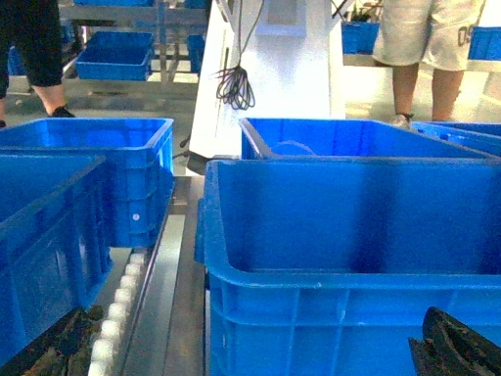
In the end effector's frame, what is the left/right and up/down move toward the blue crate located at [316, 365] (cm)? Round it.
5 cm right, then 12 cm down

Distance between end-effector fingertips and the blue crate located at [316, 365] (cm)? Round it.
16 cm

